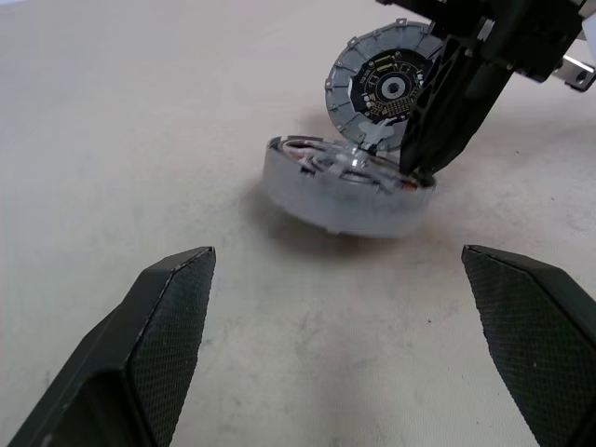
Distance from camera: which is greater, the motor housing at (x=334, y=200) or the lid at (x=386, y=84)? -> the lid
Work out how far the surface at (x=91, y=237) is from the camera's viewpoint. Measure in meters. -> 0.204 meters
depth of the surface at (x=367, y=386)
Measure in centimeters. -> 15.1 centimeters
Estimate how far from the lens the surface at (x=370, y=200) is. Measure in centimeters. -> 16.9 centimeters
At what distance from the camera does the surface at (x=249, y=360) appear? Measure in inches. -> 6.2 inches
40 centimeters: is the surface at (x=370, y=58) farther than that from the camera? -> no
